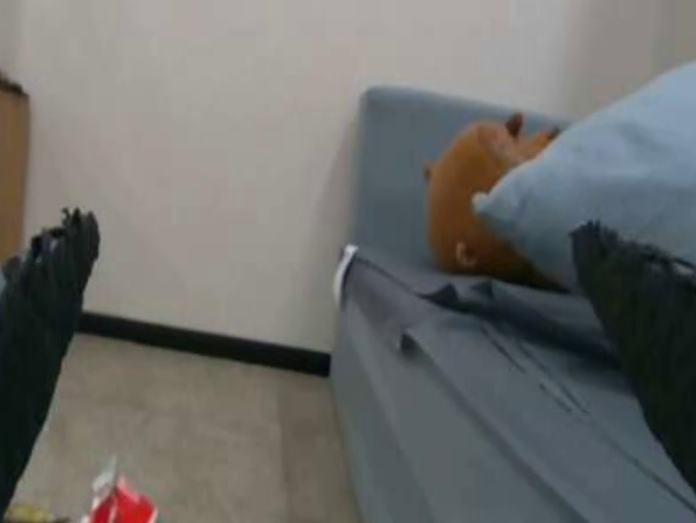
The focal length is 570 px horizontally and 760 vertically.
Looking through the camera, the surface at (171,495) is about 88.2 centimetres away.
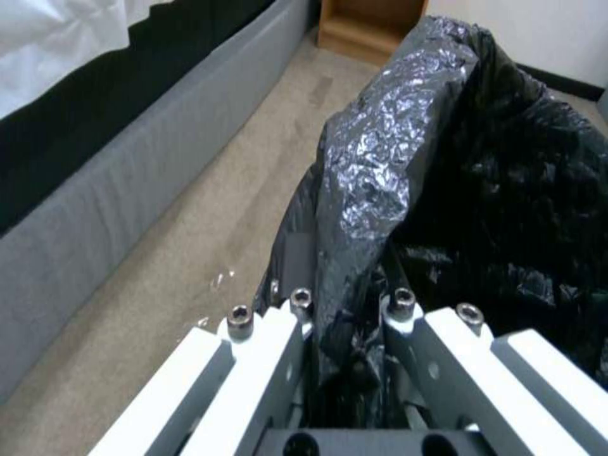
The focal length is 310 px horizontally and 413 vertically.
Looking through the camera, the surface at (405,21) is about 139.8 centimetres away.
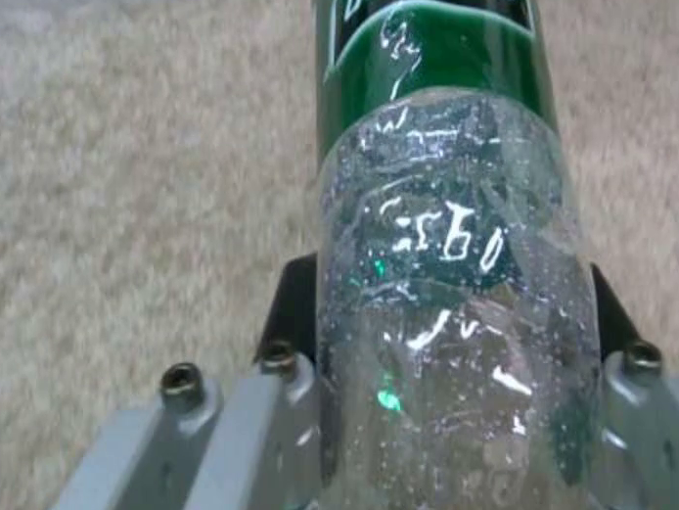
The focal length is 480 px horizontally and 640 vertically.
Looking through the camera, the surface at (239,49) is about 21.0 centimetres away.
